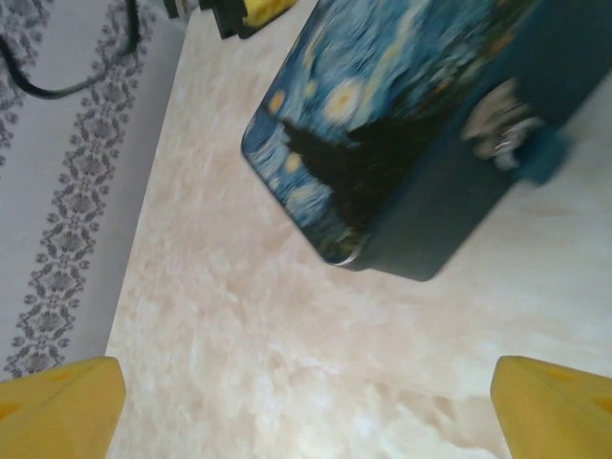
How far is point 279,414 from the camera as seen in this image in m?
0.27

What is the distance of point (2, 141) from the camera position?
49.9cm

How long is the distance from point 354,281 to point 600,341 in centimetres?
13.1

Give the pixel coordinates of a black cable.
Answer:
[54,94]

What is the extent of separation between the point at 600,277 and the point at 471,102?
0.307 ft

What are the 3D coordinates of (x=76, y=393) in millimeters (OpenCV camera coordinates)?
(-47, 33, 77)

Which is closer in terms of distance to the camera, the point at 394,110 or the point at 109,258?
the point at 394,110

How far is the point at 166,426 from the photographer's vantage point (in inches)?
14.77

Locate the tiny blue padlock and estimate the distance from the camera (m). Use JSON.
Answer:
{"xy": [543, 158], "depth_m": 0.156}

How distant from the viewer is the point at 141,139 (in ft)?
2.02

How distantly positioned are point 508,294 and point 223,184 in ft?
0.98

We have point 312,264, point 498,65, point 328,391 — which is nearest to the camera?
point 498,65

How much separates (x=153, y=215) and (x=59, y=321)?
0.22 m

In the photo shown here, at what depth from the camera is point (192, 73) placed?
0.54 meters

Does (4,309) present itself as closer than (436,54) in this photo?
No

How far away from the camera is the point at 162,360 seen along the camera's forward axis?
1.356ft

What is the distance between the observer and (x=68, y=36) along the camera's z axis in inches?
21.38

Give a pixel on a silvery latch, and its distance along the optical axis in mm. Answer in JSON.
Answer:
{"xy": [499, 127], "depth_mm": 150}

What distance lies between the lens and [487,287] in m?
0.19

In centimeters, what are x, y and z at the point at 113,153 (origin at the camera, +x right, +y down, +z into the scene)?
(-30.6, -12.7, 59.2)
